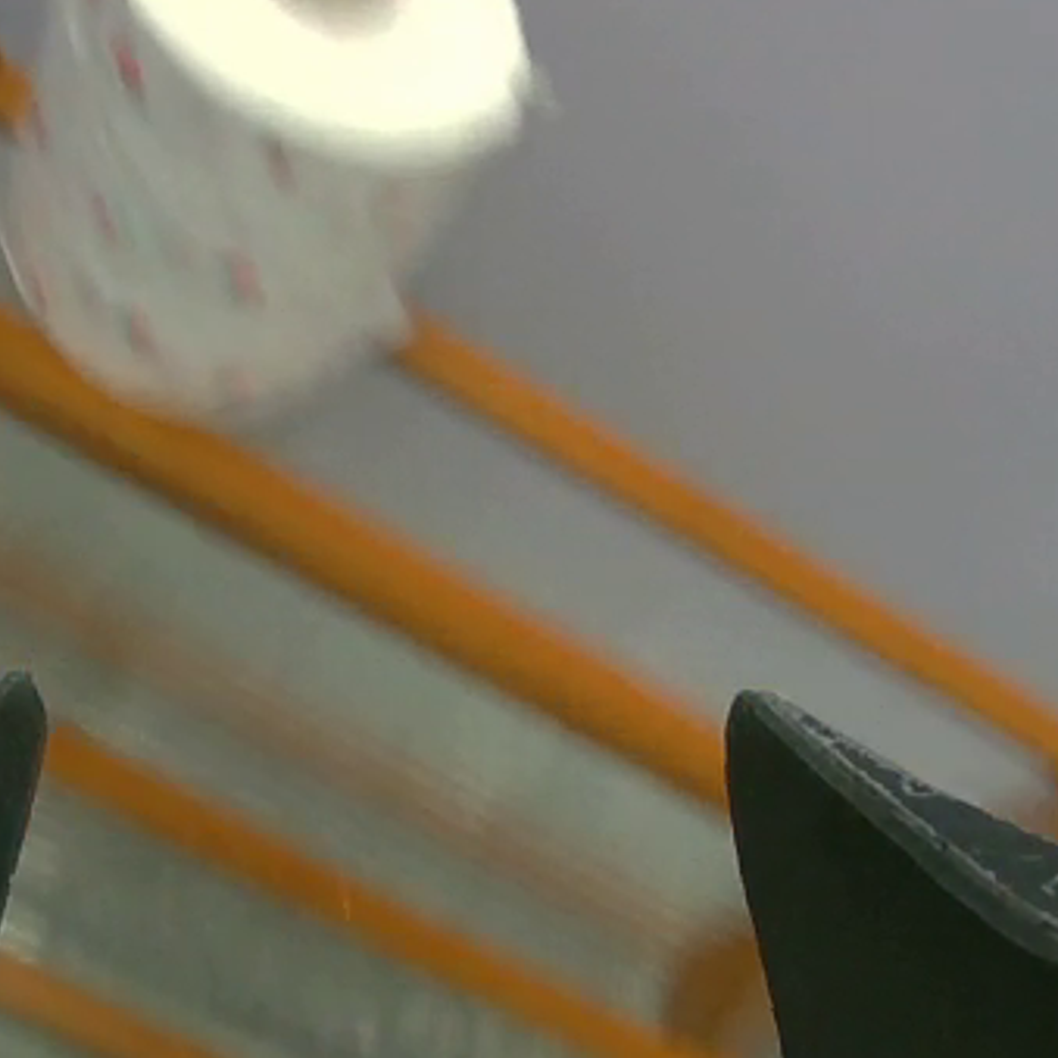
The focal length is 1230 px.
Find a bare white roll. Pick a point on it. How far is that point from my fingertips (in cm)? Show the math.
Where the fingertips would meet: at (377, 712), depth ≈ 14.9 cm
Bare white roll: at (282, 73), depth ≈ 26.3 cm
Forward = object depth − fingertip depth = 26.3 − 14.9 = 11.4 cm
Right of the fingertips ≈ -2.5 cm
Down from the fingertips ≈ -12.4 cm
Straight-line distance = √(forward² + right² + down²) = √(11.4² + (-2.5)² + (-12.4)²) = 17.0 cm
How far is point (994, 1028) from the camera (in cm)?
7.8
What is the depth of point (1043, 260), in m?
0.483
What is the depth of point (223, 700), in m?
0.634
